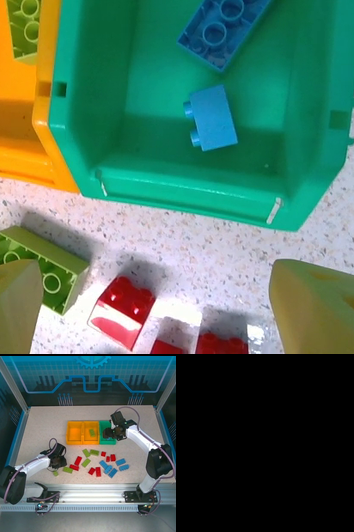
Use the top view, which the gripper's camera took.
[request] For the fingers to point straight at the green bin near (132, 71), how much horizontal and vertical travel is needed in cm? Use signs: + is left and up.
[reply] 1.3, 2.3
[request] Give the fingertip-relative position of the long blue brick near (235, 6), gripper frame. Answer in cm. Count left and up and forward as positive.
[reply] -4.4, 6.2, 12.9
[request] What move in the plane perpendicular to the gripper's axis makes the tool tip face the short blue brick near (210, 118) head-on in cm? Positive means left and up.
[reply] -3.0, 1.0
